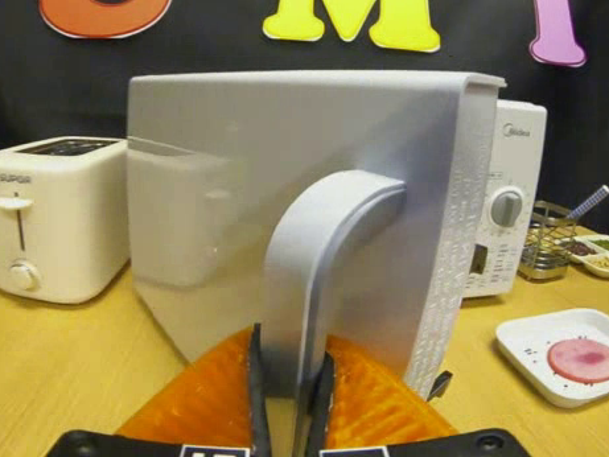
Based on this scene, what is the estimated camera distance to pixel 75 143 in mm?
460

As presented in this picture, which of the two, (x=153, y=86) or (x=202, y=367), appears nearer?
(x=202, y=367)

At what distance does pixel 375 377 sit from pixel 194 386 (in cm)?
5.1

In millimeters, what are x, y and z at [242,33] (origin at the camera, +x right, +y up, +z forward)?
(-117, 408, 702)

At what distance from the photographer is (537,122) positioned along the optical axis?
0.379 metres

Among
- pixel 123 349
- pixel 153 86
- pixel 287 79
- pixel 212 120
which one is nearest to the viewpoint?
pixel 287 79

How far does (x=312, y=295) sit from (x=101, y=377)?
0.856 feet

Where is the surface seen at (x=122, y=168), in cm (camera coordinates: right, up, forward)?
(-20.2, 6.9, 43.2)

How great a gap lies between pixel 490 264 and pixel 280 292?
38.7cm

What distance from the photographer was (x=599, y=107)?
82.8cm

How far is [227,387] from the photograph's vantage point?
0.111 meters

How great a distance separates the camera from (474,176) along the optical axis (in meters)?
0.120

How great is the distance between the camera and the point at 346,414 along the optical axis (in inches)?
3.96

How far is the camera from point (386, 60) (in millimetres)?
762

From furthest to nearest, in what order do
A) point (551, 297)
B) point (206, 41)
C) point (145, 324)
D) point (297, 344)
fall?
point (206, 41)
point (551, 297)
point (145, 324)
point (297, 344)

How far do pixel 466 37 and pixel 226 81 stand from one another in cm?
77.1

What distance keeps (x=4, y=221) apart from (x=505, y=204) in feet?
1.632

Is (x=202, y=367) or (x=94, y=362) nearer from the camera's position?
(x=202, y=367)

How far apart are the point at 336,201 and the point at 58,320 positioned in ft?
1.146

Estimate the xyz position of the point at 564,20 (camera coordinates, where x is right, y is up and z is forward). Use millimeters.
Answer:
(623, 517, 737)

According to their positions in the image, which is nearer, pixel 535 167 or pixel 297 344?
pixel 297 344

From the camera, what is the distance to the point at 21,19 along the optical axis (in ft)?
1.938

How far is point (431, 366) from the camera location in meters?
0.148
